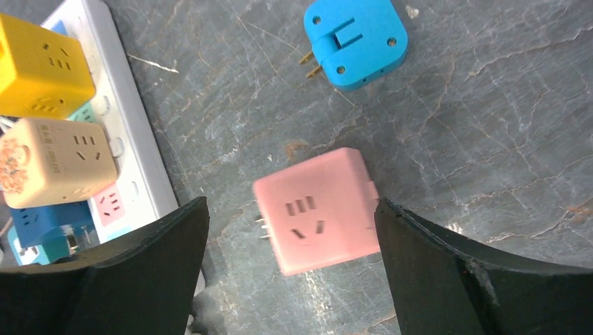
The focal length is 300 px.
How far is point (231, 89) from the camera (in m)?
0.25
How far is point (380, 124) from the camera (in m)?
0.21
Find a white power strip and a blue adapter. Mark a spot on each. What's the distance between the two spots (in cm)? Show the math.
White power strip: pixel (147, 197), depth: about 25.2 cm
Blue adapter: pixel (354, 29), depth: about 19.7 cm
Offset in the image plane: about 20.0 cm
Depth offset = 25.2 - 19.7 = 5.5 cm
Total distance = sqrt(offset in the image plane^2 + depth offset^2) = sqrt(20.0^2 + 5.5^2) = 20.7 cm
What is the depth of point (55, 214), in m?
0.26
